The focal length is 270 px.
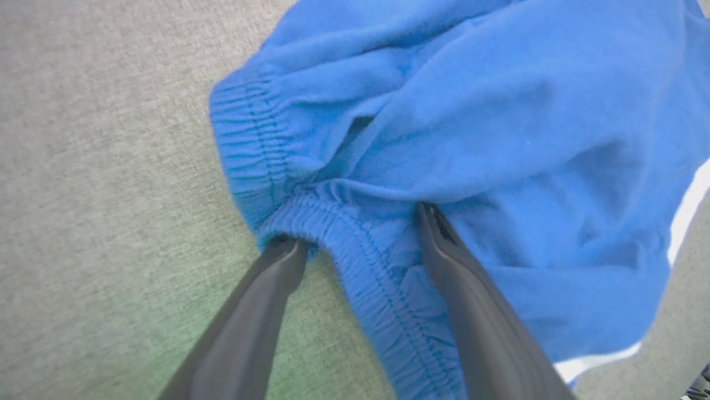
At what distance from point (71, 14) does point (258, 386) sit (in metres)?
0.15

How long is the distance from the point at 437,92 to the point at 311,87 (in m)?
0.04

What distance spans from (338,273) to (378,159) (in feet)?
0.14

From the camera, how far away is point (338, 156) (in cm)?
9.3

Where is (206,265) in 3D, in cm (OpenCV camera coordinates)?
(-5.0, 2.6, 9.1)

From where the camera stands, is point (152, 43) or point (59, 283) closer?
point (59, 283)

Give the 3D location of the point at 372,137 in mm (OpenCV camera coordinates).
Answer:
(6, -17, 90)

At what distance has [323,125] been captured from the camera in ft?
0.30

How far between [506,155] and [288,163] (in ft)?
0.23

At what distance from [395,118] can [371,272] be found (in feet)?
0.17

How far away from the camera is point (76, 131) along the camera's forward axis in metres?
0.09

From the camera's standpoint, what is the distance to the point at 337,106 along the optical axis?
9.1 cm

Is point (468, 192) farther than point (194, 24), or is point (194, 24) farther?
point (194, 24)

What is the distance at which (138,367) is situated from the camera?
0.08 m

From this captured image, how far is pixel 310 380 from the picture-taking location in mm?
91

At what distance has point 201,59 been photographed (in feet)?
0.34

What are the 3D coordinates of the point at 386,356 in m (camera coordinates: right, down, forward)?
(0.011, 0.059, 0.092)

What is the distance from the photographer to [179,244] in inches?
3.57

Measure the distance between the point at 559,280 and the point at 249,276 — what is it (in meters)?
0.09

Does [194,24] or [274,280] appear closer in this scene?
[274,280]

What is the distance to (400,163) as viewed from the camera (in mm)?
92
